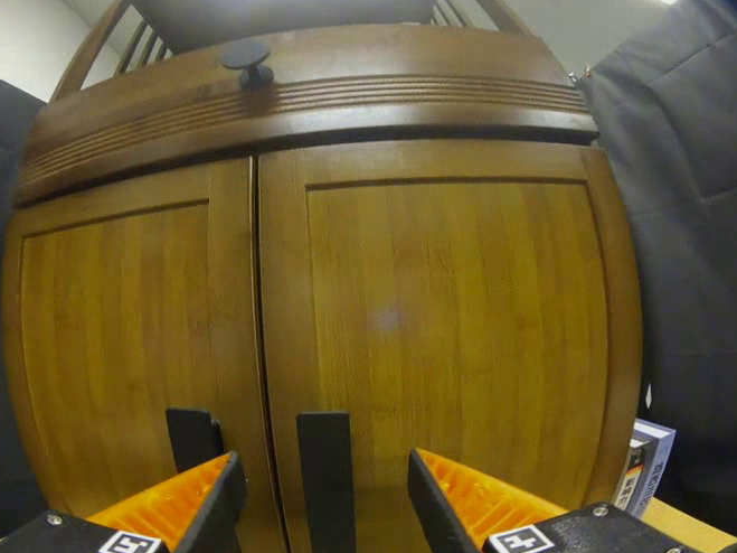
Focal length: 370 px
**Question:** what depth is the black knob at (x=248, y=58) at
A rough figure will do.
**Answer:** 22 centimetres.

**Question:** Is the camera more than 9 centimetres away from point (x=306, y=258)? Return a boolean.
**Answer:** True

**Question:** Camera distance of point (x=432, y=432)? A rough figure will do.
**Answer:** 22 centimetres.

